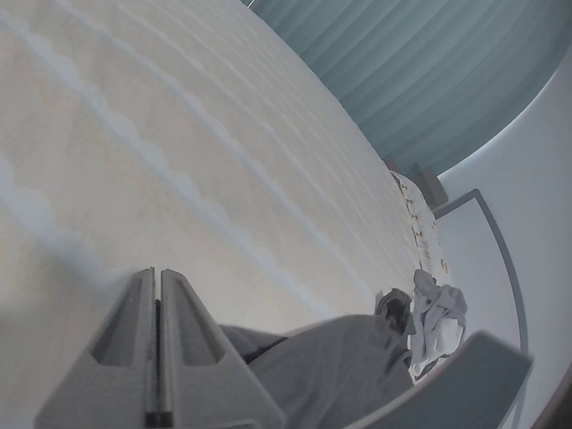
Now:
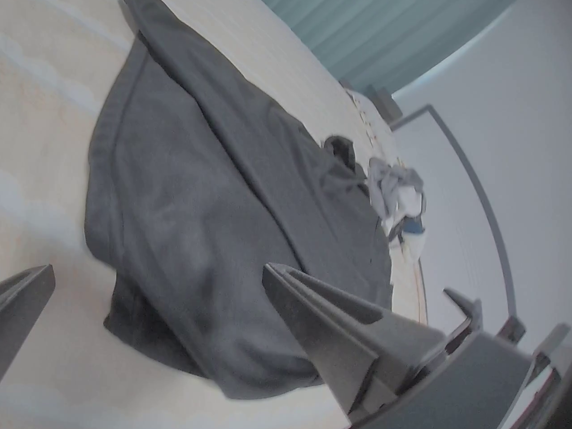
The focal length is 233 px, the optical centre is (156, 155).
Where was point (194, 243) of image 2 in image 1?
out of view
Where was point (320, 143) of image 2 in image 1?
[376, 305]
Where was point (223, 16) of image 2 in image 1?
[287, 126]
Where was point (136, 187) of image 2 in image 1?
out of view
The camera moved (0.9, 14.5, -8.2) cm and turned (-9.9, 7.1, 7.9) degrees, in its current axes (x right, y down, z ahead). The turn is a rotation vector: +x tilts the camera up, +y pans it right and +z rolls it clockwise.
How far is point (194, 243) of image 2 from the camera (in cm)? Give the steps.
In image 1: out of view, so can't triangulate
Estimated depth ≈ 13.5 cm
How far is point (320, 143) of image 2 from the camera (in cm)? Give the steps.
In image 1: (376, 305)
Lens distortion: too large to triangulate
Estimated depth ≈ 35.7 cm
